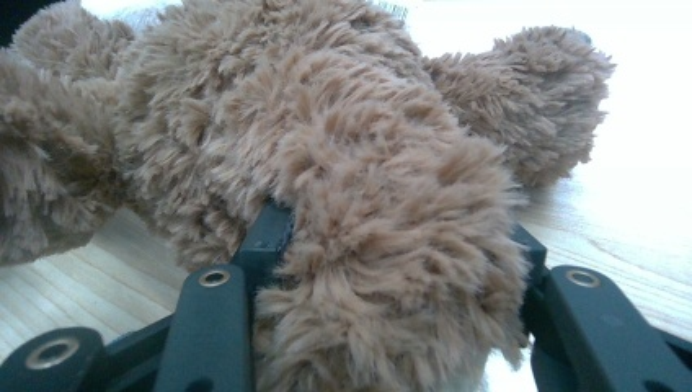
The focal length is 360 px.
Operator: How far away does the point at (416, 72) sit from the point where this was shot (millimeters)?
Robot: Close to 92 millimeters.
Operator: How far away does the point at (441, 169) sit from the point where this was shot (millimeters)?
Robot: Close to 72 millimeters.
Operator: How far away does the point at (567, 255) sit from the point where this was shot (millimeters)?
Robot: Close to 152 millimeters.
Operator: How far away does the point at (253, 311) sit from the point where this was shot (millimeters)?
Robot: Close to 68 millimeters.
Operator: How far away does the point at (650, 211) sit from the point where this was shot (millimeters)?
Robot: Close to 157 millimeters.
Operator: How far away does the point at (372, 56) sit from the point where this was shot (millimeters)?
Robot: Close to 90 millimeters.
